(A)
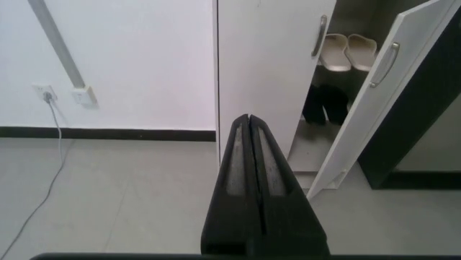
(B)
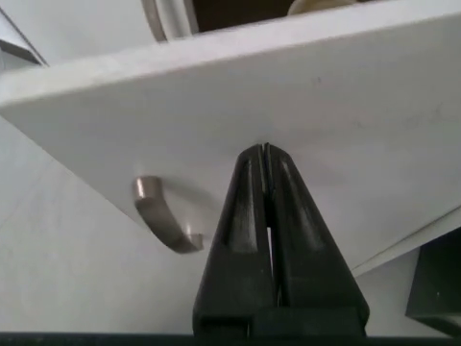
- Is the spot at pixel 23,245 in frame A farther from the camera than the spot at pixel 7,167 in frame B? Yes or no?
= No.
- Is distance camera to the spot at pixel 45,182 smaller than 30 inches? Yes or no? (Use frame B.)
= No.
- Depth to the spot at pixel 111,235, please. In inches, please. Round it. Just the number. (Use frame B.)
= 35
